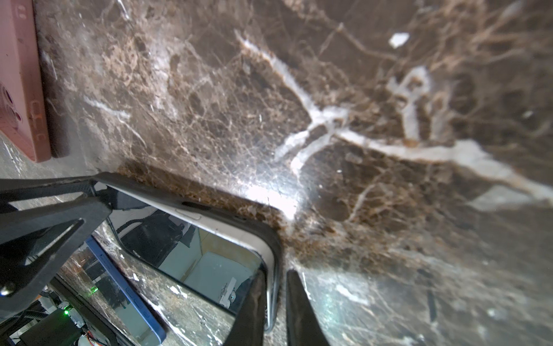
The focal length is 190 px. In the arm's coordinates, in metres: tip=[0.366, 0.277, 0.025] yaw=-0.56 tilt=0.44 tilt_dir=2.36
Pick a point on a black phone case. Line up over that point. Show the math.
Black phone case: at (227, 215)
Where the gripper would land: (276, 277)
Error right in the image: about -0.032 m
Error up in the image: about 0.023 m
Image right, in the arm's axes = (cos(yaw), sin(yaw)) = (cos(-0.56), sin(-0.56)) = (0.847, -0.531)
Image up, in the arm's axes = (-sin(yaw), cos(yaw)) = (0.531, 0.847)
Move = error right * image right + error up * image up = -0.032 * (0.847, -0.531) + 0.023 * (0.531, 0.847) = (-0.015, 0.036) m
New position = tip + move = (0.366, 0.277) + (-0.015, 0.036) = (0.351, 0.313) m
Distance to move = sqrt((-0.015)^2 + 0.036^2) = 0.039 m
Lined up before the move (within 0.02 m)? 0.039 >= 0.02, so no
